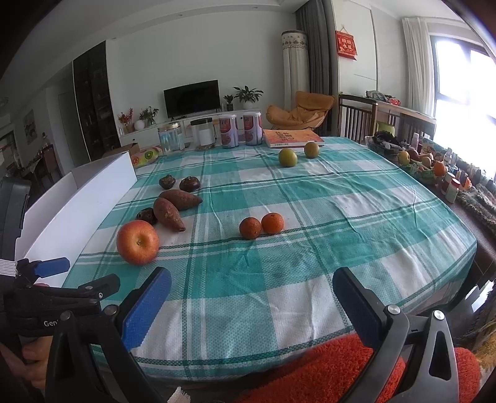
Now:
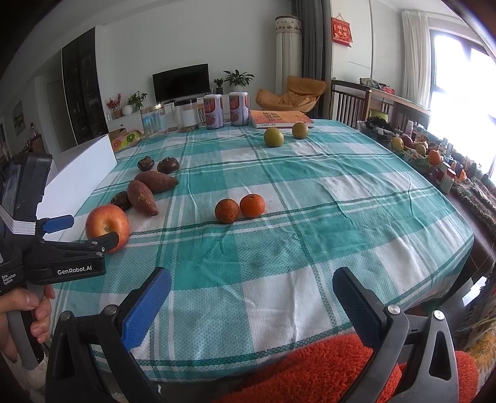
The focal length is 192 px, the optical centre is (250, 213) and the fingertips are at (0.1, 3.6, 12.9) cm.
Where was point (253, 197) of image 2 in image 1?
[273, 216]
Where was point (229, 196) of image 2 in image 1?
[251, 214]
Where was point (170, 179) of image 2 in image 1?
[194, 198]
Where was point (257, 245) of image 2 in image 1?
[278, 258]
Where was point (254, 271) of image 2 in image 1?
[276, 280]
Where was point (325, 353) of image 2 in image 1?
[340, 348]
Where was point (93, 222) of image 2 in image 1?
[126, 236]
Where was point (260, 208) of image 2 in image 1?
[280, 225]
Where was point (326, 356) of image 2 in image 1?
[341, 350]
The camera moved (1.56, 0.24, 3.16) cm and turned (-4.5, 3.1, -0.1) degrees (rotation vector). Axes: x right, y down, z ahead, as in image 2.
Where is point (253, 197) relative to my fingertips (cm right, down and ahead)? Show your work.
Same point in image 1: (273, 216)
Lens distortion: small
Without the rotation = (273, 216) rotated by (4.5, -3.1, 0.1) degrees = (263, 201)
Parallax in x = 263 − 253 = 10 px
Pixels from centre = 263 − 250 = 13 px
Depth = (focal length × move right − pixels from centre × move ahead) ÷ parallax = (192 × 1.56 − 13 × 3.16) ÷ 10 = (299.52 − 41.08) ÷ 10 = 258.44 ÷ 10 = 25.8 cm
Right of the camera = (x − centre x) × depth ÷ focal length = (253 − 250) × 25.8 ÷ 192 = 0.4 cm
Down from the camera = (y − centre y) × depth ÷ focal length = (197 − 213) × 25.8 ÷ 192 = -2.1 cm
From the fingertips = (right, down, depth) − fingertips = (0.4, -2.1, 25.8) − (0.1, 3.6, 12.9) = (0.3, -5.7, 12.9) cm
Between the fingers? no
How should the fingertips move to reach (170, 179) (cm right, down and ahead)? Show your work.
Same point in image 1: (194, 198)
Lens distortion: too large to triangulate
Depth ≈ 31.2 cm
Right of the camera ≈ -14.2 cm
Down from the camera ≈ -5.9 cm
From the fingertips = (right, down, depth) − fingertips = (-14.2, -5.9, 31.2) − (0.1, 3.6, 12.9) = (-14.3, -9.5, 18.3) cm
Between the fingers? no
